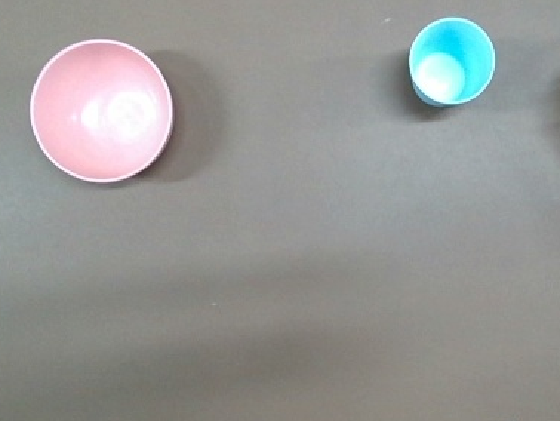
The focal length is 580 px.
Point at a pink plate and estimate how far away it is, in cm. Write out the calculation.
Position in the image: (101, 100)
Edges: (51, 60), (151, 160)
Apparent size = √((151 - 51)² + (160 - 60)²) = 141 px
Physical size ≈ 13.4 cm
Depth = focal length · physical size / apparent size = 580 · 13.4 / 141 = 55.1 cm
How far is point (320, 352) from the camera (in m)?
0.608
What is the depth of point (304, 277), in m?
0.605
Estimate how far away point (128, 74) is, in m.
0.578
